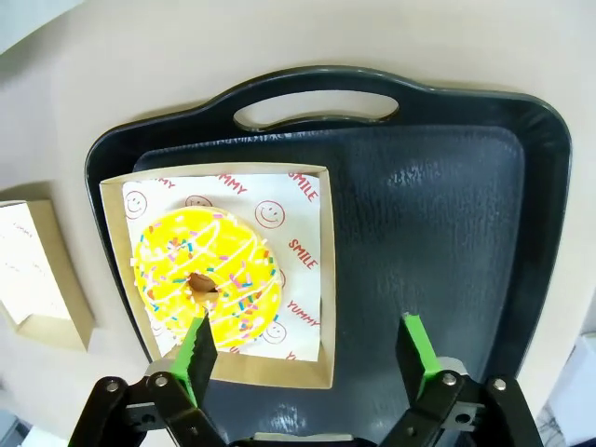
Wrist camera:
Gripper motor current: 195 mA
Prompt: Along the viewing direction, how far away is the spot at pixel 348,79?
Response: 13.9 centimetres

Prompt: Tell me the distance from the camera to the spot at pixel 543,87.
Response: 15.1 centimetres

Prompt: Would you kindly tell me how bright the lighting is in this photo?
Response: The scene is brightly lit.

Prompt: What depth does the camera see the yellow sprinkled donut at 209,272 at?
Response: 17.8 centimetres

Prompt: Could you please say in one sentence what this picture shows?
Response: The picture shows a robot gripper above a black tray that holds a sprinkled yellow donut in a paper-lined cardboard box.

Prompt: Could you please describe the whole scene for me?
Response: A black tray with a handle rests on a pale surface, and a shallow cardboard box on its left side holds a yellow-iced donut with colourful sprinkles on printed paper. Another paper-lined cardboard box sits off to the left of the tray. Two black gripper fingers with green inner edges reach in from the bottom of the view.

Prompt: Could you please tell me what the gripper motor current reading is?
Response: The gripper motor current is 195 mA.

